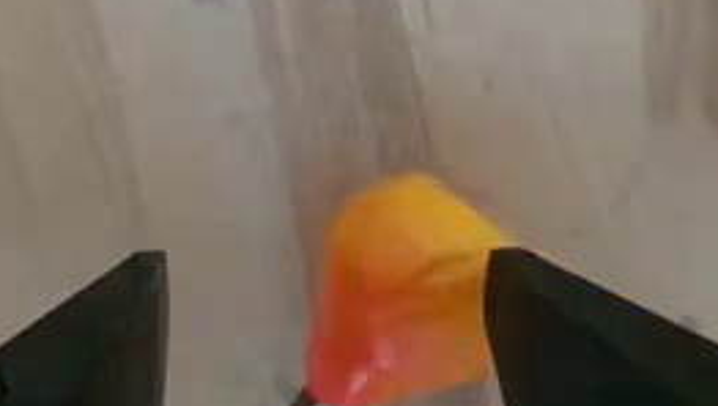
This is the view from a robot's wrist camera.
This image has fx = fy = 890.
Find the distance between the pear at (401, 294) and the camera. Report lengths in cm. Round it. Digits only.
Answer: 12
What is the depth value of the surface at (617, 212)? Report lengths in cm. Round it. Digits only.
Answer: 14
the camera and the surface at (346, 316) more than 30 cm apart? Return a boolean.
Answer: false
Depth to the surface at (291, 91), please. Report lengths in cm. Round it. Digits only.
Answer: 13
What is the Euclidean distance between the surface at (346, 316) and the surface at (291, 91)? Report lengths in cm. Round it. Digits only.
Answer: 4
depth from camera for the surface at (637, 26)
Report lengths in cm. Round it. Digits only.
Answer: 14
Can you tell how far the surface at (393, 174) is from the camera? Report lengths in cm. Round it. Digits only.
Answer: 14
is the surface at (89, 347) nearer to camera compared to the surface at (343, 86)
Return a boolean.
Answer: true
